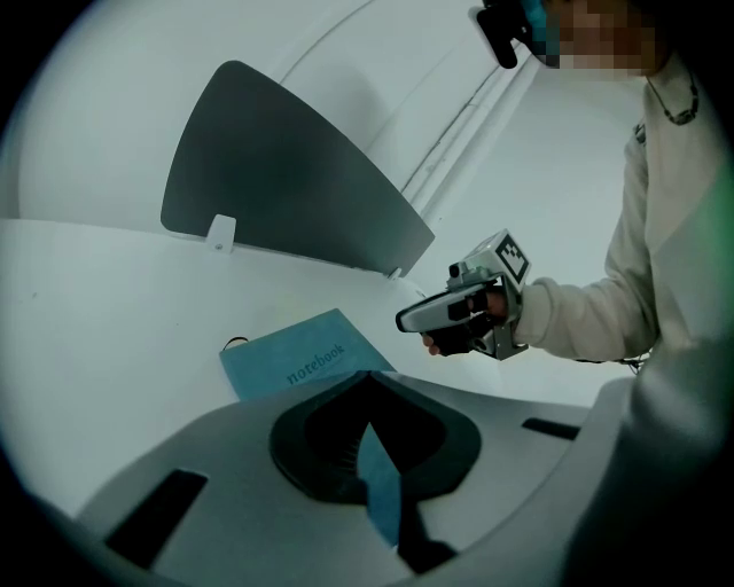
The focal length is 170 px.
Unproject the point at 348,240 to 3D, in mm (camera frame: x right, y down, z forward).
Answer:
(-51, -121, 411)

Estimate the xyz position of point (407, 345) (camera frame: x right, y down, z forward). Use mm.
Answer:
(85, 124, 367)

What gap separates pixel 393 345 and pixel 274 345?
0.233 meters

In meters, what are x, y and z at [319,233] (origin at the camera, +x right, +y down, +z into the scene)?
(-0.104, -0.118, 0.344)

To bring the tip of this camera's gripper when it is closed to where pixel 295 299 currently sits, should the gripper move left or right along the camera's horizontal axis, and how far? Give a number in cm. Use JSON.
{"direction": "left", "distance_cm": 12.3}

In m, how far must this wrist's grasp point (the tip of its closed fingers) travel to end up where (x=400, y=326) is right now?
0.085

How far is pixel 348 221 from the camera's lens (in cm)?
37.2

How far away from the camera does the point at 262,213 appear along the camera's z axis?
0.790ft

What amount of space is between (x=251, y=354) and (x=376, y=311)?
29.3 cm

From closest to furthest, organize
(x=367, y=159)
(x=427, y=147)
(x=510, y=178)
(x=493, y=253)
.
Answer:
(x=493, y=253) → (x=367, y=159) → (x=427, y=147) → (x=510, y=178)

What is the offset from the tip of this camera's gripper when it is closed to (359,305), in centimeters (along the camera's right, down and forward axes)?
(-2.9, -1.9, 26.4)

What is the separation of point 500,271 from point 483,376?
520 mm

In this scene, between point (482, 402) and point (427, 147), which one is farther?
point (427, 147)

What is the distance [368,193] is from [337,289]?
222mm

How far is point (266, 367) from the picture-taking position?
0.452 feet

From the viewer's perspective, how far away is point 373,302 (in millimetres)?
428

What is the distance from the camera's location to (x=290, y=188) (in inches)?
9.57

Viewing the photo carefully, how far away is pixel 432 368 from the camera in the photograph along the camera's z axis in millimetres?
355

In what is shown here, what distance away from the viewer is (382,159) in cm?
46.5

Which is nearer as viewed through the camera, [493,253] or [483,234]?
[493,253]

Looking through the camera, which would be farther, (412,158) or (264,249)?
(412,158)

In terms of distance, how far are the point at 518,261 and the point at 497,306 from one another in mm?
65

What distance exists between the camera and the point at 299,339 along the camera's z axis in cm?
18.2

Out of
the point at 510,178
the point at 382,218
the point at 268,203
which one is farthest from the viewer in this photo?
the point at 510,178

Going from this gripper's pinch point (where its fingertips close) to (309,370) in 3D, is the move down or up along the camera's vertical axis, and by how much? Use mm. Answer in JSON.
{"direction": "down", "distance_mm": 29}

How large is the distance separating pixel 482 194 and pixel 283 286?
934mm

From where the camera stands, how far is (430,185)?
0.540 metres
